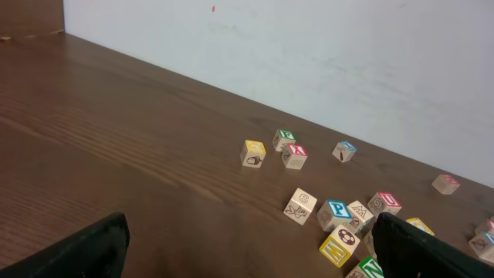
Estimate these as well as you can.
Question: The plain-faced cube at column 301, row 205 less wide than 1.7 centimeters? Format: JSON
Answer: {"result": false}

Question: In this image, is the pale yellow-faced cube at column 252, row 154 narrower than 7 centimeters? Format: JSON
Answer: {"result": true}

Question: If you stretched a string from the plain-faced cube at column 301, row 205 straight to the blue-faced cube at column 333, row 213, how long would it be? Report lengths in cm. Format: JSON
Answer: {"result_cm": 4.6}

